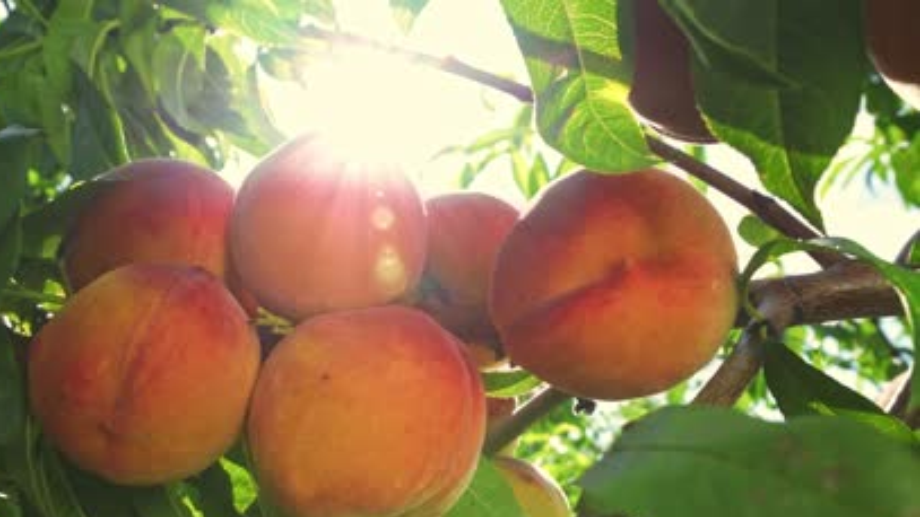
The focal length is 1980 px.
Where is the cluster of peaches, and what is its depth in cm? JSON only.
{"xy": [362, 326], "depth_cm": 59.3}
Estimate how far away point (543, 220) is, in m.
0.63
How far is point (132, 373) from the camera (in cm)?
57.8
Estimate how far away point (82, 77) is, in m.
0.70
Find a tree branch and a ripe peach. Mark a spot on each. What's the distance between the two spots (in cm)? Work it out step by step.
Tree branch: at (656, 145), depth ≈ 64.1 cm
Ripe peach: at (615, 285), depth ≈ 61.3 cm
Difference in the image plane ≈ 4.8 cm
Depth difference = 64.1 - 61.3 = 2.8 cm
Total distance = sqrt(difference in the image plane^2 + depth difference^2) = sqrt(4.8^2 + 2.8^2) = 5.6 cm
